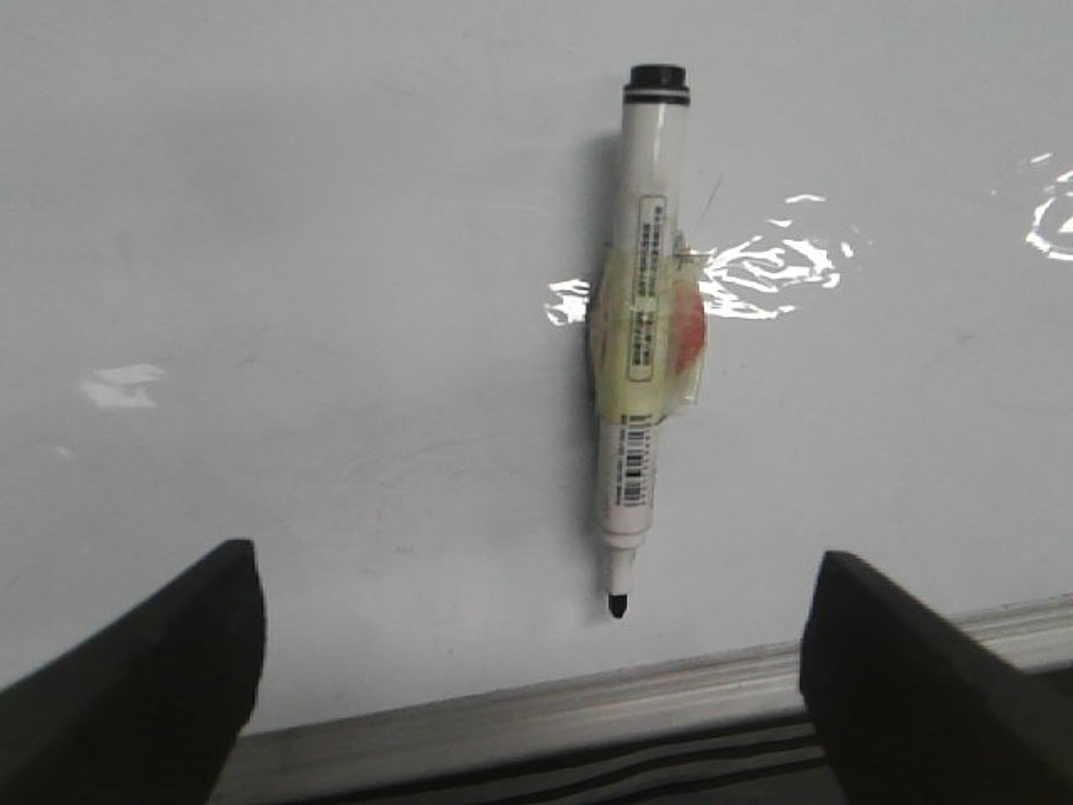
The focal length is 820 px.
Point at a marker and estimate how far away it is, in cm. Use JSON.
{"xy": [639, 322], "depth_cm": 19.4}
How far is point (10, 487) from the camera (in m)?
0.217
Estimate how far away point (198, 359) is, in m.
0.215
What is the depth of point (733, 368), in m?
0.222
